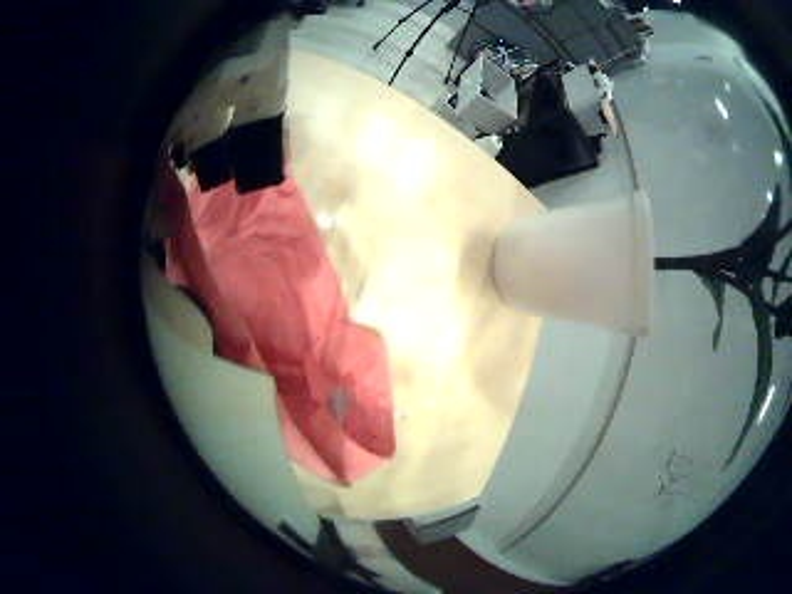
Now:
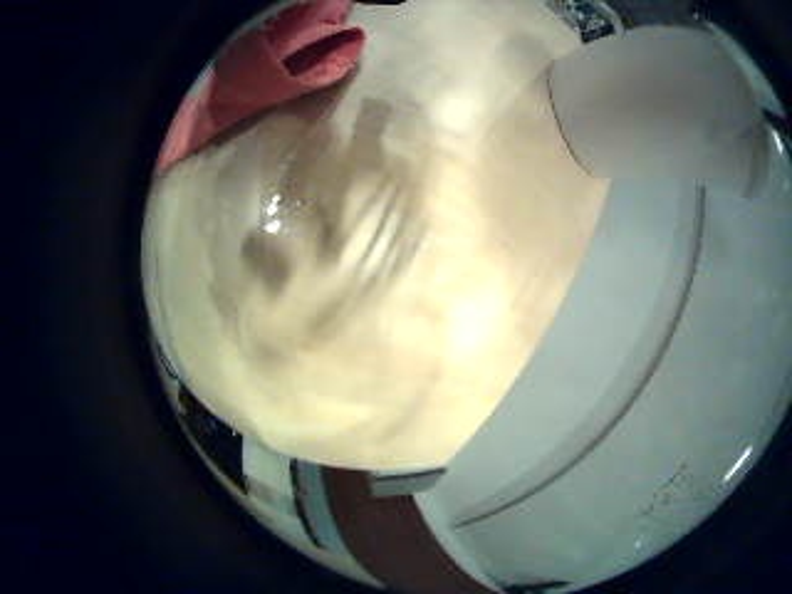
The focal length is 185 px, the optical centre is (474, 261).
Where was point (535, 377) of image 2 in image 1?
[532, 413]
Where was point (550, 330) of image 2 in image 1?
[534, 373]
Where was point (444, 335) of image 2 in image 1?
[463, 430]
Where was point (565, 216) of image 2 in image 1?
[516, 347]
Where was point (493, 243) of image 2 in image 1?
[478, 385]
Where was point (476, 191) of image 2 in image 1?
[464, 371]
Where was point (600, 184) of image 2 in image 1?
[538, 307]
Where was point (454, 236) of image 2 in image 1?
[459, 393]
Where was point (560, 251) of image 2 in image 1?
[516, 364]
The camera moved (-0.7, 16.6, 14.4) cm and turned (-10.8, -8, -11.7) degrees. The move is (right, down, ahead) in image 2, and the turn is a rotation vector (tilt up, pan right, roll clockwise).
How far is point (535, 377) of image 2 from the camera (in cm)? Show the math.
Same point in image 1: (532, 413)
Lens distortion: too large to triangulate
Depth by eye: about 64.9 cm
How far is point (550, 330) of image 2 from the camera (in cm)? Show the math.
Same point in image 1: (534, 373)
Lens distortion: too large to triangulate
Depth by eye: about 68.3 cm
